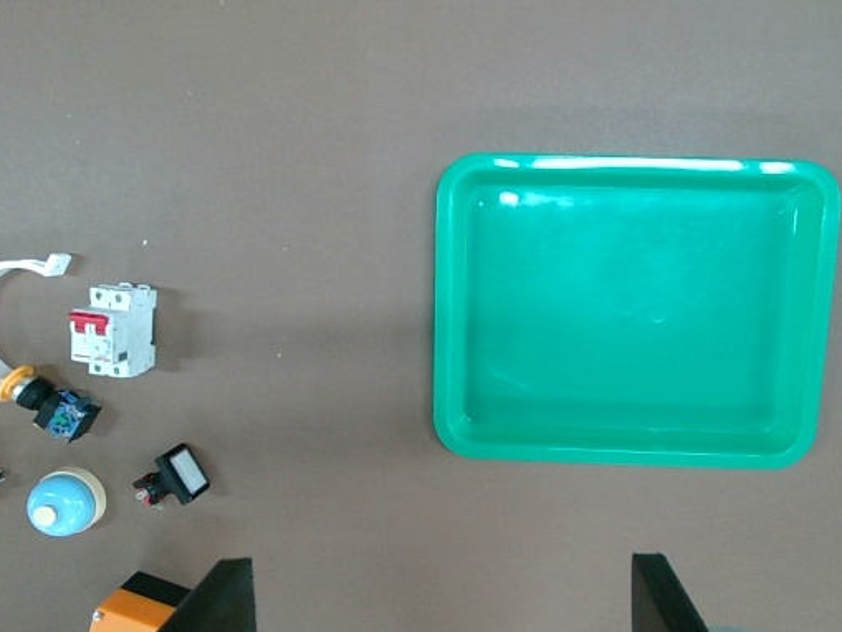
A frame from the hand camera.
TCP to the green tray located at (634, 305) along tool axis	0.408 m
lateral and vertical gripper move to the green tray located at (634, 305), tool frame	0.146 m to the right and 0.038 m up
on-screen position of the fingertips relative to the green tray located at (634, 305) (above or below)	below
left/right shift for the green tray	0.146 m to the right
